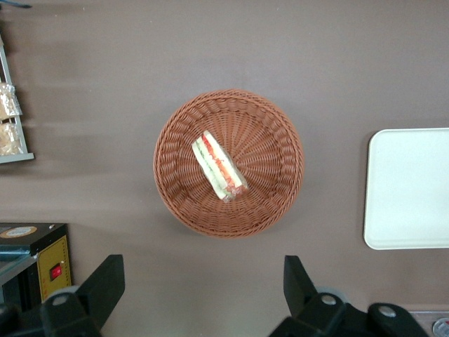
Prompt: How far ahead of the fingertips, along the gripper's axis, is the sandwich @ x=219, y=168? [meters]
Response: 0.328 meters.

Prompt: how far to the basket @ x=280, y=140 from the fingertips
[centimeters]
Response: 41.7 centimeters.

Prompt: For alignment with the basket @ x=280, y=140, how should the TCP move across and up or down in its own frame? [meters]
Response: Right 0.124 meters; up 0.051 meters.

